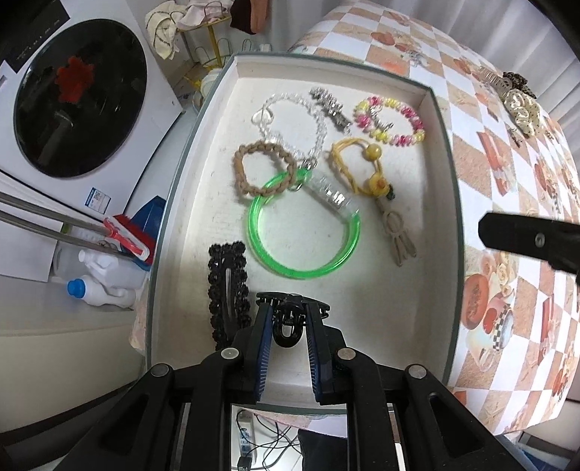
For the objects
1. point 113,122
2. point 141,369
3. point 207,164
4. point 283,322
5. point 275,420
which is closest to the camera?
point 283,322

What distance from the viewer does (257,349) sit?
7.9 cm

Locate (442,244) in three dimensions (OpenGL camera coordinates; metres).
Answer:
(0.124, -0.005, -0.158)

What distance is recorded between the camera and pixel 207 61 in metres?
0.883

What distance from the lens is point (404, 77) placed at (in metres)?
0.178

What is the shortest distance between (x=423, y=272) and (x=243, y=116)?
0.210 meters

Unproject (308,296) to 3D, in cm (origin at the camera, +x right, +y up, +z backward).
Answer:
(1.3, -4.3, -15.7)

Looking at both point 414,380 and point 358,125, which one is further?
point 358,125

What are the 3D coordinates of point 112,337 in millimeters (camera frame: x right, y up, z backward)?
(-524, -290, -477)

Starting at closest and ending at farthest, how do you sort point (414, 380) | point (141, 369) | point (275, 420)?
1. point (414, 380)
2. point (275, 420)
3. point (141, 369)

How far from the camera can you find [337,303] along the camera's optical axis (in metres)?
0.157

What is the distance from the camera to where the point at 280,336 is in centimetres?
12.0

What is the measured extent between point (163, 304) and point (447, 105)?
14.96 inches

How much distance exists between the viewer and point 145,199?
0.785 m

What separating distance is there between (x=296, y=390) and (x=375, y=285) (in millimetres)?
97

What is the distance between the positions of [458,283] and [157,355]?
8.73 inches

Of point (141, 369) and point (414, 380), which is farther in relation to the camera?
point (141, 369)

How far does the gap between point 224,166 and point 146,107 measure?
78.5 centimetres

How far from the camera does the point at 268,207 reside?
17.1cm

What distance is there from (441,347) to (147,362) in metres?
0.211

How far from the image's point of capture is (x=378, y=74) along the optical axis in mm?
182

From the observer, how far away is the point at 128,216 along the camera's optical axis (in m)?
0.762

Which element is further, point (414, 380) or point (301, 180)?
point (301, 180)
